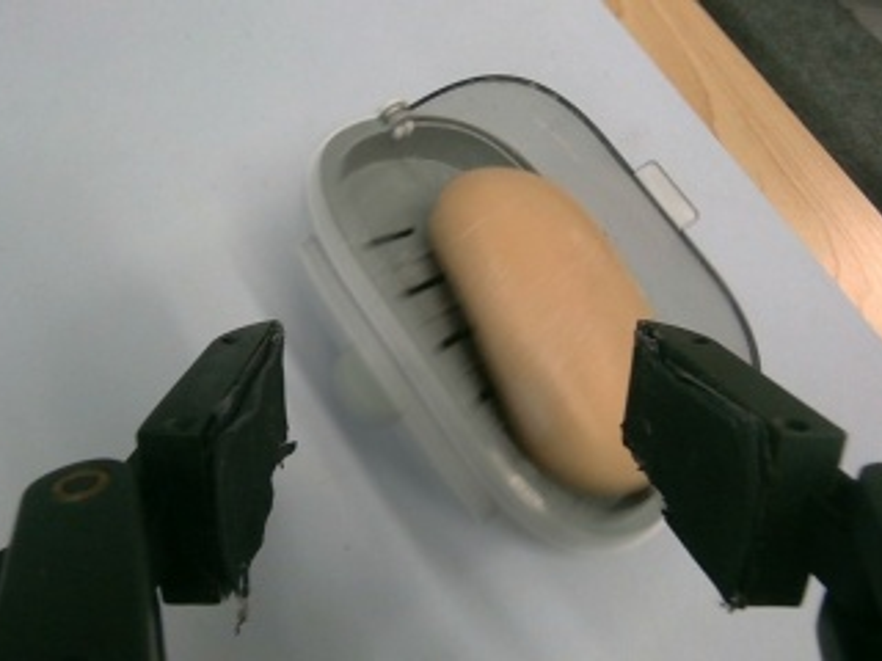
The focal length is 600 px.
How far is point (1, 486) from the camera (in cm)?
16.9
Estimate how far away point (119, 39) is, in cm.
21.5
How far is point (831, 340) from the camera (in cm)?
21.0
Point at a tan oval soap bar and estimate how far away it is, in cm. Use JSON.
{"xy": [544, 282], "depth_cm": 15.7}
